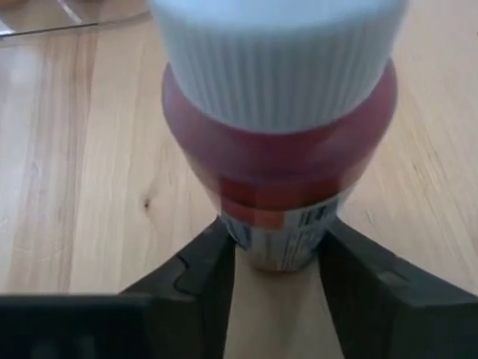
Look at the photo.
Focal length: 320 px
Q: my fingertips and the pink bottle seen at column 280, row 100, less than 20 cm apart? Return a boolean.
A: True
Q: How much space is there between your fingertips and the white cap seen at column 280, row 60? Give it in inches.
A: 3.1
